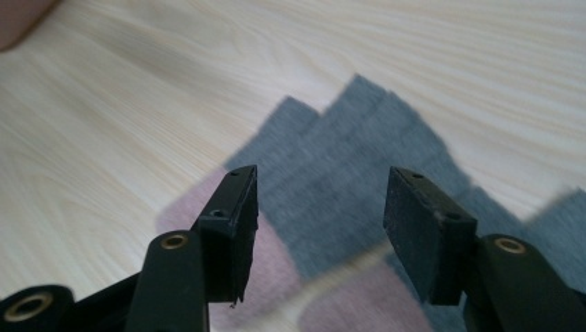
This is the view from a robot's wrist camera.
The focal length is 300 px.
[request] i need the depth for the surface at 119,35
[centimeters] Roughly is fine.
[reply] Roughly 28 cm
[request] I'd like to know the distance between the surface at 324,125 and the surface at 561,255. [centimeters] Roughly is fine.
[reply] Roughly 13 cm
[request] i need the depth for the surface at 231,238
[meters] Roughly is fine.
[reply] Roughly 0.07 m
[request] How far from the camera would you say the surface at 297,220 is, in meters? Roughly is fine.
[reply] Roughly 0.16 m
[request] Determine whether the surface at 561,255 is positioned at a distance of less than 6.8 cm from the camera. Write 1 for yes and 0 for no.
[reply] 0
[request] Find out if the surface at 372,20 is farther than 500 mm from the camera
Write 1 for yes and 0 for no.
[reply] 0
